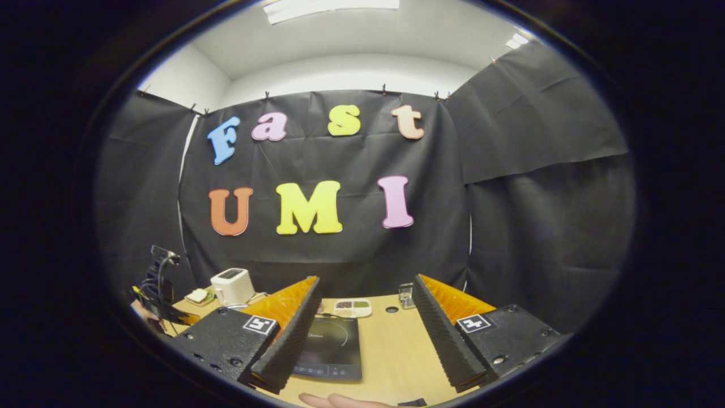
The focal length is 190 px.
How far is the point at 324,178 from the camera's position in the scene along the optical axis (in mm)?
973

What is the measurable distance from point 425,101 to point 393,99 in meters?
0.23

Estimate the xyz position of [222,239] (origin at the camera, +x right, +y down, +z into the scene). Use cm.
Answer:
(-84.6, 20.7, 83.2)

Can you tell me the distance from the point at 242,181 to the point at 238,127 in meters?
0.43

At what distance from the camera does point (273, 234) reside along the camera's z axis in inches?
35.90

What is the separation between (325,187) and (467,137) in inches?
35.04

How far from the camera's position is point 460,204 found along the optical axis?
0.96m

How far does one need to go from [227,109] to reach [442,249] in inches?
70.80

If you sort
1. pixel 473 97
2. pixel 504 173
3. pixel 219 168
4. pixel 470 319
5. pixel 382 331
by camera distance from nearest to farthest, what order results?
1. pixel 470 319
2. pixel 382 331
3. pixel 504 173
4. pixel 473 97
5. pixel 219 168

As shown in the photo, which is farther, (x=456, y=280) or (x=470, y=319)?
(x=456, y=280)

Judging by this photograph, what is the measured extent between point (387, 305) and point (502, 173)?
86.2 centimetres

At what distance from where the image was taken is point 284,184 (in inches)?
36.57

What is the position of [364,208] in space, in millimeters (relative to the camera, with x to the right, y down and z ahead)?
(2, 0, 970)

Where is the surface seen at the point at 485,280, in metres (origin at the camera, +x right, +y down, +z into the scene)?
(0.658, 0.442, 0.754)

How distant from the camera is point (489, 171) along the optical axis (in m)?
0.75

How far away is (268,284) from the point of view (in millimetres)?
872

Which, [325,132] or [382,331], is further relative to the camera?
[325,132]

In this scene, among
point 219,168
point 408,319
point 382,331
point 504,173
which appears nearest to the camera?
point 382,331

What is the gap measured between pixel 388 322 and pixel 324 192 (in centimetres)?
77.3

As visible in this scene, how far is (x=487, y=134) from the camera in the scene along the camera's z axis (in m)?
0.70

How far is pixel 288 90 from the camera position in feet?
3.15

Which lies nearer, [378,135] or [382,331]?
[382,331]

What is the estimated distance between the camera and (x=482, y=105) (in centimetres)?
66.8
